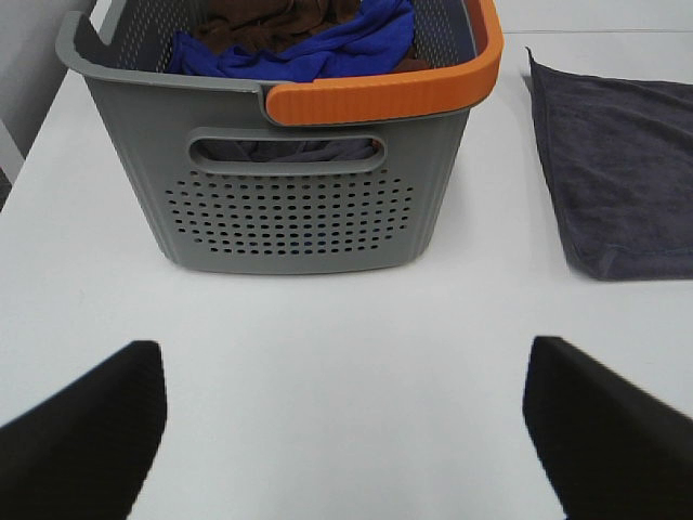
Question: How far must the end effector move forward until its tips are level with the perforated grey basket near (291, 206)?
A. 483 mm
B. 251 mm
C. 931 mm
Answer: B. 251 mm

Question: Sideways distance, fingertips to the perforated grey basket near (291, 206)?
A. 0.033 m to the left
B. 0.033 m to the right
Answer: A. 0.033 m to the left

